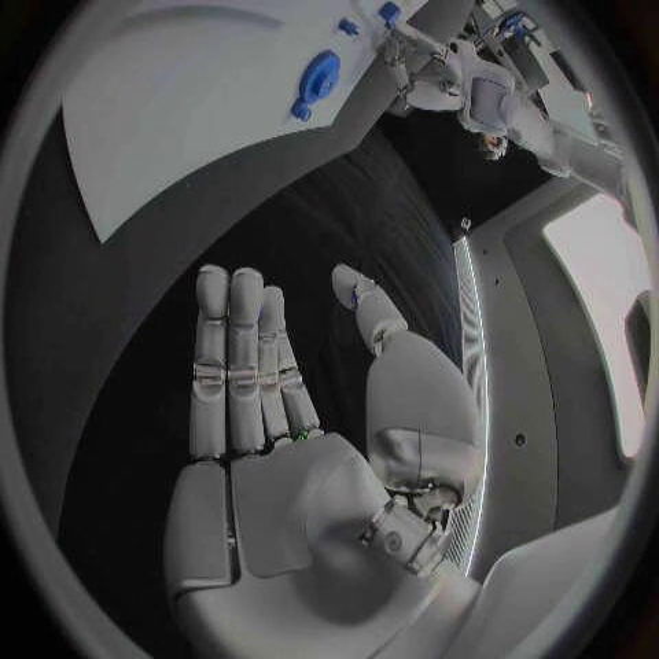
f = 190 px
The camera sees pixel (324, 224) at a depth of 33.8 inches.
The z-distance from the camera to pixel (448, 184) is 90.1 inches.
Pixel (386, 282) lies at a distance from pixel (334, 169) of about 26.8 inches.
Between pixel (386, 282) and pixel (254, 150), the one closer to the camera is pixel (254, 150).
Comparing pixel (313, 216) with pixel (334, 169), the nearer to the camera is pixel (313, 216).
Judging by eye, pixel (210, 170) is 5.7 inches from the camera.
